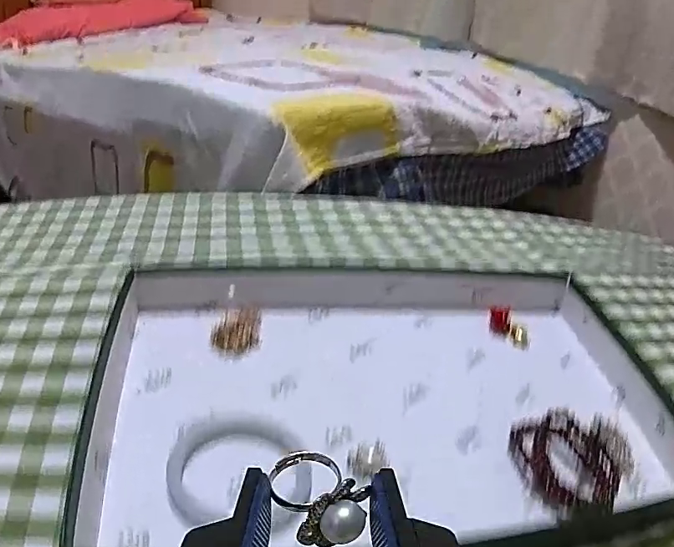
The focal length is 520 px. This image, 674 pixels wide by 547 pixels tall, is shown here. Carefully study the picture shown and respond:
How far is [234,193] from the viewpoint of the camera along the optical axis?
58.0 centimetres

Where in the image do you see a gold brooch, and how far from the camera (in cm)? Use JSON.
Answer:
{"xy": [236, 334], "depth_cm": 32.6}

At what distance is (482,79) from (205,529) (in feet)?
4.603

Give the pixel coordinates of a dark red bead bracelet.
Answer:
[569,463]

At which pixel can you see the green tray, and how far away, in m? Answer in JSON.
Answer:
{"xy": [81, 455], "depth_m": 0.194}

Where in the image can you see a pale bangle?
(196, 463)

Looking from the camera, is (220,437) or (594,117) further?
(594,117)

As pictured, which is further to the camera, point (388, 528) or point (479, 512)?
point (479, 512)

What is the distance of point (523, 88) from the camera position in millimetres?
1403

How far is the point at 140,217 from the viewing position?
20.07 inches

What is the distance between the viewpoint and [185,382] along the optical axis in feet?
0.934

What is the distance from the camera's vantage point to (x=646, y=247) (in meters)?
0.623

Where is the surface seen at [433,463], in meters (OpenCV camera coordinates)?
(0.052, 0.098, 0.255)

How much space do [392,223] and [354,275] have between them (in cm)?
20.5

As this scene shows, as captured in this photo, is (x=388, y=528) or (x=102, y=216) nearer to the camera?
(x=388, y=528)

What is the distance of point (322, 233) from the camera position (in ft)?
1.668

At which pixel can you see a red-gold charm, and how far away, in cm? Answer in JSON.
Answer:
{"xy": [506, 326], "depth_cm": 36.1}

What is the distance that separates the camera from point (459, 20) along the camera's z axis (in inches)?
69.86

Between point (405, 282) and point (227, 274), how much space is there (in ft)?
0.409

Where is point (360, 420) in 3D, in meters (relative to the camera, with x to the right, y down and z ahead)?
(0.013, 0.080, 0.276)

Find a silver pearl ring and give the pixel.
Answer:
(332,519)

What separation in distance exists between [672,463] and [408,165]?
1.950 ft

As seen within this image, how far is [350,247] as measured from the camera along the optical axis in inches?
19.02
